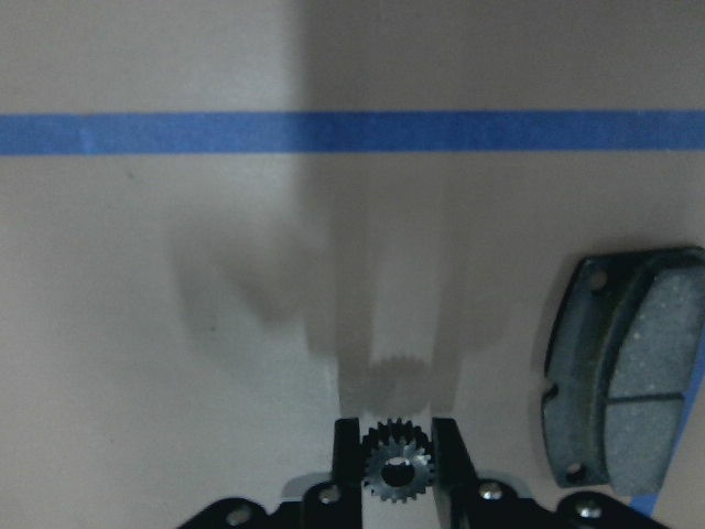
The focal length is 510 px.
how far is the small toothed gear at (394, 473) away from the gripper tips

Approx. 0.4 inches.

